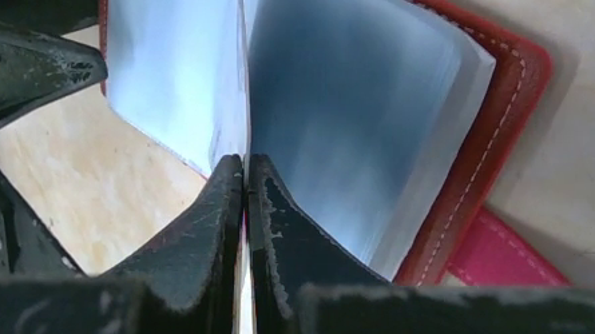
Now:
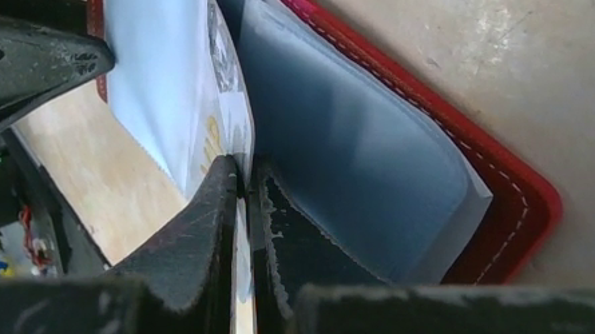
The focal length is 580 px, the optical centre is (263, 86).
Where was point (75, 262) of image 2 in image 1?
[25, 261]
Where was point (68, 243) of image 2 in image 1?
[18, 242]
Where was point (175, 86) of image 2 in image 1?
[189, 56]
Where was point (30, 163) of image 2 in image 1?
out of view
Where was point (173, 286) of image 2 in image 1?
on the gripper
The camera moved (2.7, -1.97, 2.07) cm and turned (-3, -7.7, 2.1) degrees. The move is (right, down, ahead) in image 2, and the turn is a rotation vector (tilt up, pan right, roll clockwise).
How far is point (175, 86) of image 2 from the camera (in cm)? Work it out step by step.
Match in image 1: (189, 56)
Lens distortion: small
Without the rotation = (189, 56) rotated by (3, 7.7, -2.1) degrees = (266, 27)
Disparity in x = 266 - 175 = 91 px
Pixels from centre = 266 - 263 = 3 px
Depth = (focal length * move right - pixels from centre * move ahead) / disparity = (580 * 2.7 - 3 * 2.07) / 91 = (1566 - 6.21) / 91 = 1559.79 / 91 = 17.1 cm
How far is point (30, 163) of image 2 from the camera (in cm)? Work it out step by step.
Match in image 1: out of view, so can't triangulate
Depth ~ 46.7 cm
